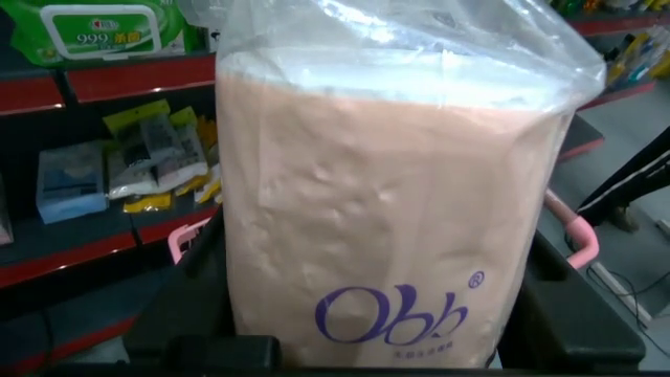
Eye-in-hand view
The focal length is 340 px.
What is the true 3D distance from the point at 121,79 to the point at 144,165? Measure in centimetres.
36.6 cm
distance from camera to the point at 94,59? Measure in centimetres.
45.9 cm
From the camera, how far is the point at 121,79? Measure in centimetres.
48.7 cm
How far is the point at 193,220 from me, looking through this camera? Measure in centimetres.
83.4 cm
